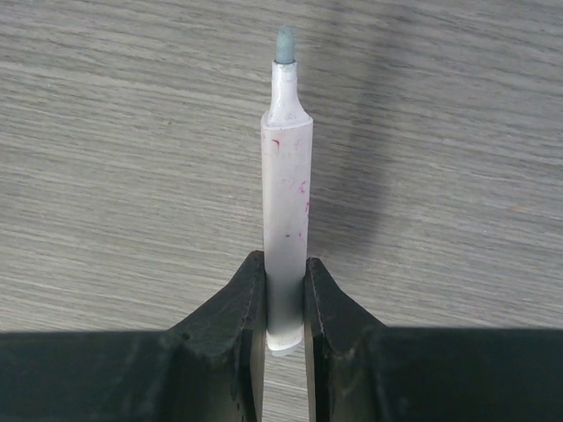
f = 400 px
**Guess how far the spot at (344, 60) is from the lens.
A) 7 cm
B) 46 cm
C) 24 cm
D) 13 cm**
D

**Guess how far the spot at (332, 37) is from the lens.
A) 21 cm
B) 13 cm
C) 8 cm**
B

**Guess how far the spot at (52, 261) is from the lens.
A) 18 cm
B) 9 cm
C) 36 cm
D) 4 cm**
A

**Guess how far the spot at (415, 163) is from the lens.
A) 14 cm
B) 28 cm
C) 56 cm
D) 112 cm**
A

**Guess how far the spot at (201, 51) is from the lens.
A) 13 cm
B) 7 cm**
A

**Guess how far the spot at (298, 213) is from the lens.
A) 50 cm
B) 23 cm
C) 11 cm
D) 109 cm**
C

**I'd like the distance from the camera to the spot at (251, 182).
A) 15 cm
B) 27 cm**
A

